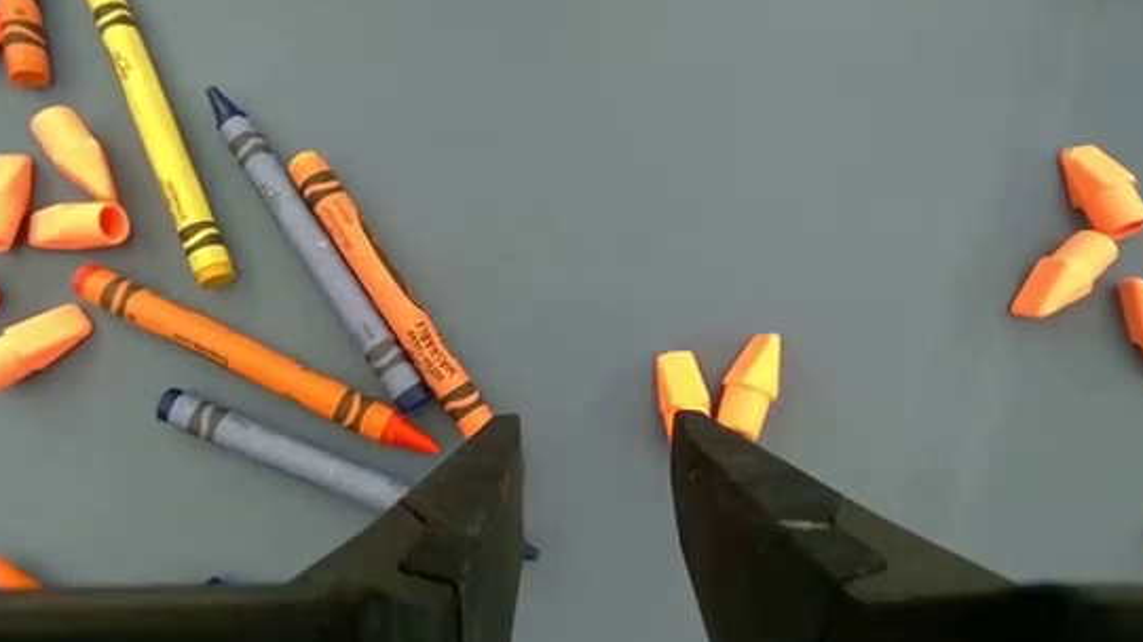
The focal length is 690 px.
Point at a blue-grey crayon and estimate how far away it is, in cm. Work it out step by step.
Pixel: (248, 144)
Opposite edges: (210, 87), (418, 405)
Span in pixels = √((418 − 210)² + (405 − 87)²) = 380 px
Actual span ≈ 9.3 cm
Depth = focal length × actual span ÷ span in pixels = 690 × 9.3 ÷ 380 = 16.9 cm
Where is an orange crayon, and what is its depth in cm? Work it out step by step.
Pixel: (102, 288)
Opposite edges: (75, 274), (436, 449)
Span in pixels = √((436 − 75)² + (449 − 274)²) = 401 px
Actual span ≈ 9.3 cm
Depth = focal length × actual span ÷ span in pixels = 690 × 9.3 ÷ 401 = 16.0 cm
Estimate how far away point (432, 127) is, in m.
0.170
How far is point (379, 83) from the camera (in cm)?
17.2
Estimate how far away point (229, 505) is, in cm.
15.7
